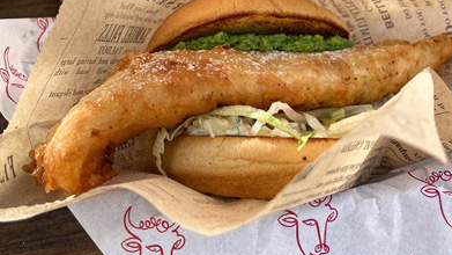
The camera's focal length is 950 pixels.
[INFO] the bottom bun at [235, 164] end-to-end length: 3.9 inches
